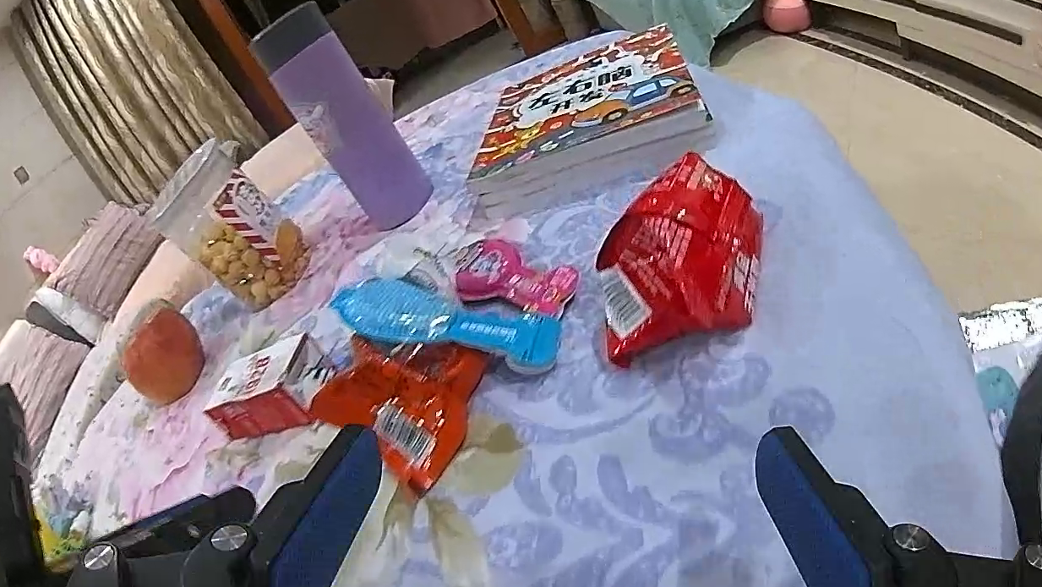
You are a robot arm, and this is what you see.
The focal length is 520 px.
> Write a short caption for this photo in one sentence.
A gripper reaches over a table with a floral cloth that holds snacks, books and a tumbler.
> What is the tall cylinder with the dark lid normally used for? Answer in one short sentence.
It is normally used for carrying drinks.
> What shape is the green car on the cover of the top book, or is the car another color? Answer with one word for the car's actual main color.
Blue
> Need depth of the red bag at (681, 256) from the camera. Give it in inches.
approx. 6.9 inches
